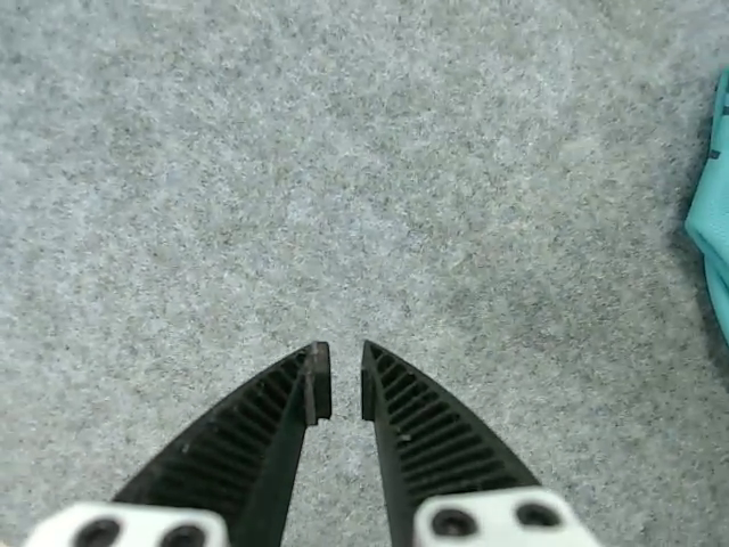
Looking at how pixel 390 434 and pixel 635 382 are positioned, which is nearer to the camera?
pixel 390 434

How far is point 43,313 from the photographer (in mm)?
196

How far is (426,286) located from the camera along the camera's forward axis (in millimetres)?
189

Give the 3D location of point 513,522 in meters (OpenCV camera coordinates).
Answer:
(0.022, 0.035, 0.072)

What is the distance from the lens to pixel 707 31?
171mm

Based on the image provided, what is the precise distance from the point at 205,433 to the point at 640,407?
17.0cm

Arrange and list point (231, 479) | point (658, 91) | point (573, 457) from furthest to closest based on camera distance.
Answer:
point (573, 457) > point (658, 91) > point (231, 479)

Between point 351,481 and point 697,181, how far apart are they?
16.7 centimetres

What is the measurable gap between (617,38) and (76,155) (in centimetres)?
18.9

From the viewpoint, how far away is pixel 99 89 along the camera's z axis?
18.0cm

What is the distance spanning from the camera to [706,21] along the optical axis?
6.70 inches

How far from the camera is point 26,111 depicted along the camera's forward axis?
0.18 meters

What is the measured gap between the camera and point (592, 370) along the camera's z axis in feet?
0.64

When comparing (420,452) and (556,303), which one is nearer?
(420,452)

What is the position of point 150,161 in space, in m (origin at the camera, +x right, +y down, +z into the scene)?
(-0.071, -0.038, 0.184)

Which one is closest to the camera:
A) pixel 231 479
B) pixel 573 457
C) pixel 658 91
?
pixel 231 479

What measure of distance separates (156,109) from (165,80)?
1.1cm

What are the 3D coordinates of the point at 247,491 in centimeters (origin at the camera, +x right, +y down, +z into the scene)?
(-1.7, 3.6, 8.3)

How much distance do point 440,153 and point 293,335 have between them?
3.35 inches

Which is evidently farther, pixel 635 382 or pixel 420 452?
pixel 635 382

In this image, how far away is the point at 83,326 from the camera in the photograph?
19.7 cm

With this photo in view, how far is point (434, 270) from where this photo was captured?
0.617 feet

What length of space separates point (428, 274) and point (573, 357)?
0.06 m
